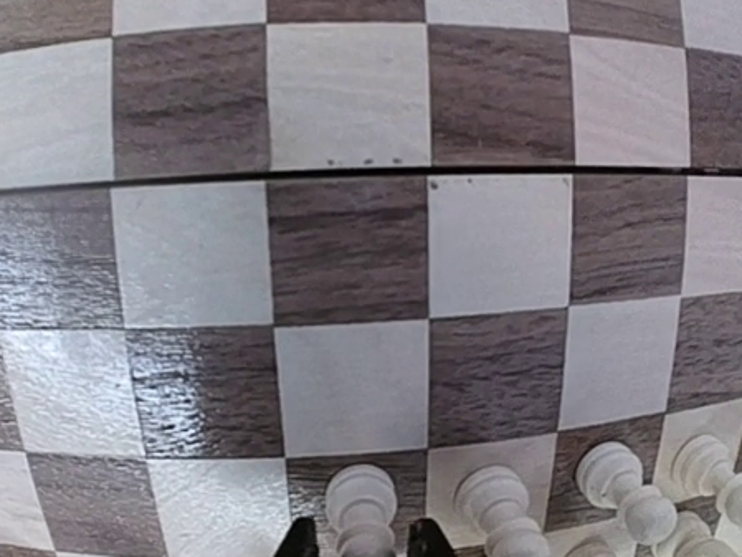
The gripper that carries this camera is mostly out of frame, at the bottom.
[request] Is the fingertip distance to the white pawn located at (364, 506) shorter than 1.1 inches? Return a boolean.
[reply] true
